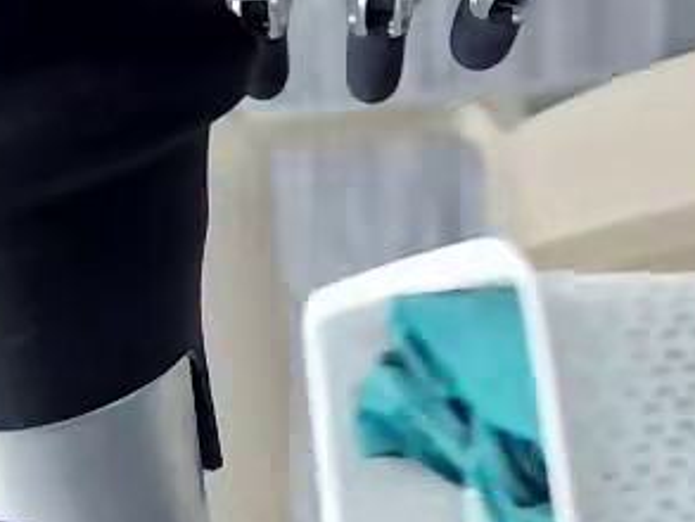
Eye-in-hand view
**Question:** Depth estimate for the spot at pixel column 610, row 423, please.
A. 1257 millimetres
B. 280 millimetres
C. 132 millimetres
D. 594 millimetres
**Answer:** B.

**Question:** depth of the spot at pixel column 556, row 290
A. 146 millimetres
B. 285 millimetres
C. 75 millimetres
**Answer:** B.

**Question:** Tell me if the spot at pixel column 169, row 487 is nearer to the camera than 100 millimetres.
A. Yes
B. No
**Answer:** A.

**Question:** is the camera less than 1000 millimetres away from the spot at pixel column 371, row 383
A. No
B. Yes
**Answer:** B.

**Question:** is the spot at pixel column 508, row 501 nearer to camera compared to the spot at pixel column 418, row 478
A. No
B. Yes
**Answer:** B.

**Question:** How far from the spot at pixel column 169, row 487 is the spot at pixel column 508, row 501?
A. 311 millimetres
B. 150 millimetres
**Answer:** A.

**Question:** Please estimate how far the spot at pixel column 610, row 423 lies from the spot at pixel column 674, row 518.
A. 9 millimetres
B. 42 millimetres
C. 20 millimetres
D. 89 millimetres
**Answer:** B.

